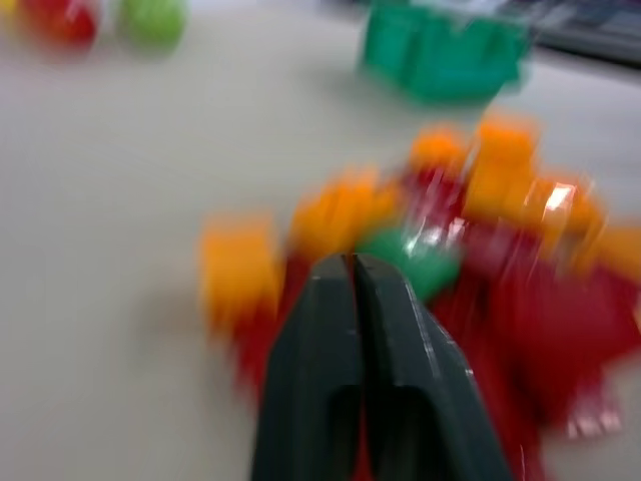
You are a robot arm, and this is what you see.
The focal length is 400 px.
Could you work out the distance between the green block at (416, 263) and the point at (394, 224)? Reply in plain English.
0.022 m or so.

